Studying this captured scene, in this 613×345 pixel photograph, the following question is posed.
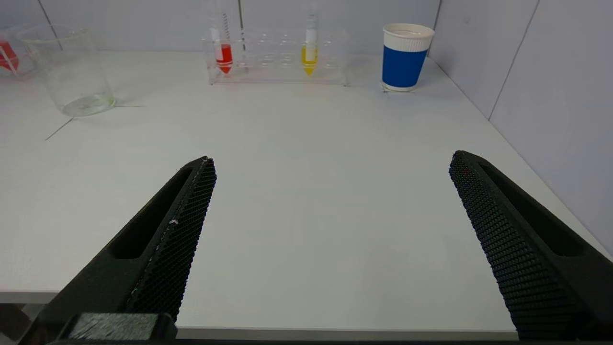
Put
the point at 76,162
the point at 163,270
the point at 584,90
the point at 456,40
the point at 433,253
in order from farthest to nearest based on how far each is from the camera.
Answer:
1. the point at 456,40
2. the point at 76,162
3. the point at 584,90
4. the point at 433,253
5. the point at 163,270

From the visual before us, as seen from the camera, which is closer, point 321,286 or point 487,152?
point 321,286

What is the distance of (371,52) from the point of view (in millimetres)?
674

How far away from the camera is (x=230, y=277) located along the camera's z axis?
0.239 meters

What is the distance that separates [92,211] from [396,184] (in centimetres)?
30.1

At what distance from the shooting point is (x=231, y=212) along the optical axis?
295 mm

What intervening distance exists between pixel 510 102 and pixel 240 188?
0.354 metres

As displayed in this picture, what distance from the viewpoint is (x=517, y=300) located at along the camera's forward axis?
0.083 metres

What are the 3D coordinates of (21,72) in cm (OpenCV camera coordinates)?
(-50.9, -18.4, 54.9)

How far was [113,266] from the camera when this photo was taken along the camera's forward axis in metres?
0.073

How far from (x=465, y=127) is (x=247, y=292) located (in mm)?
361

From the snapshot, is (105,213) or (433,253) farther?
(105,213)

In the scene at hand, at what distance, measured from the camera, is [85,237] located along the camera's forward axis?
10.55 inches

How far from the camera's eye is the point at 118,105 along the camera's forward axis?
0.466 m

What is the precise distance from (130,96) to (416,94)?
0.459m

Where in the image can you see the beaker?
(72, 69)

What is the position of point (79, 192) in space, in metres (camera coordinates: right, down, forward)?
(-0.232, 0.016, 0.313)

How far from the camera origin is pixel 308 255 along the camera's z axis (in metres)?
0.257
